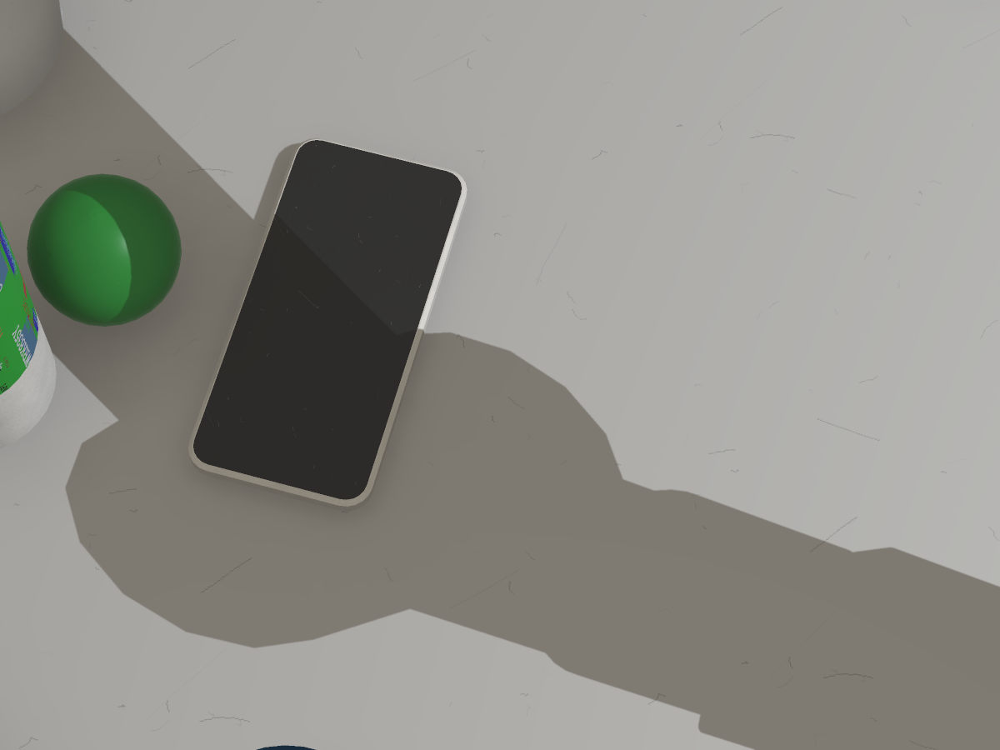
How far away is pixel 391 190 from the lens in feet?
2.974

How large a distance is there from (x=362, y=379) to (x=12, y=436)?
0.131m

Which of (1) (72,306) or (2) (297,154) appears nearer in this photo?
(1) (72,306)

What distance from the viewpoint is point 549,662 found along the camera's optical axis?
837 mm

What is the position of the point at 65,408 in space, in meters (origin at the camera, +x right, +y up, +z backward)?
(-0.163, -0.013, -0.877)

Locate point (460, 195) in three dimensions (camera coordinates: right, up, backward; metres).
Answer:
(-0.015, 0.069, -0.906)

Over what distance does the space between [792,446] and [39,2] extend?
335 mm

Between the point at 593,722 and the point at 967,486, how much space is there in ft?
0.544

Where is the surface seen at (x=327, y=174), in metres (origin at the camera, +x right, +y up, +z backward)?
(-0.067, 0.078, -0.909)

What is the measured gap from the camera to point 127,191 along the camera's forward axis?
0.857 meters

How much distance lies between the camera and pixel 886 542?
0.857 meters

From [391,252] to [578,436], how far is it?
10.2 centimetres

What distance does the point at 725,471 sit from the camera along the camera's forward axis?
34.17 inches

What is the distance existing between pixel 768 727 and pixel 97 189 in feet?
1.015

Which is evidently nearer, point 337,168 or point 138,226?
point 138,226

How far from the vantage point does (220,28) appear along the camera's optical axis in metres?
0.946

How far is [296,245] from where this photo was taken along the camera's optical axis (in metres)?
0.896

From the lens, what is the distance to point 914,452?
872 millimetres

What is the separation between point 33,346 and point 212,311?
0.080 m

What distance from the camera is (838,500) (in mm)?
863
